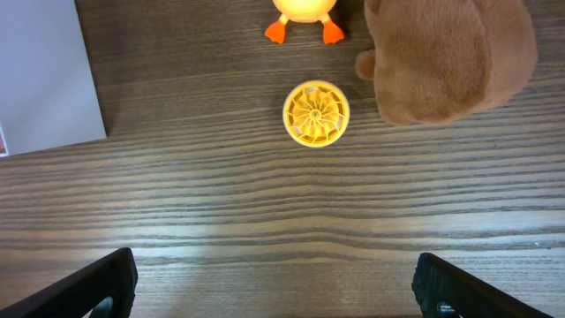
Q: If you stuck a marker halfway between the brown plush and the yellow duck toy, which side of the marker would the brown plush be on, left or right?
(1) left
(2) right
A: (2)
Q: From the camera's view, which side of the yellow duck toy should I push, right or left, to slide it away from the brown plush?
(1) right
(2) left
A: (1)
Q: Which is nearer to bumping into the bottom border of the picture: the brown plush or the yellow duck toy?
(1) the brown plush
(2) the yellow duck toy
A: (1)
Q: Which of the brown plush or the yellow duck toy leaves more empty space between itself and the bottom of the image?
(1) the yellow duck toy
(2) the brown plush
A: (1)
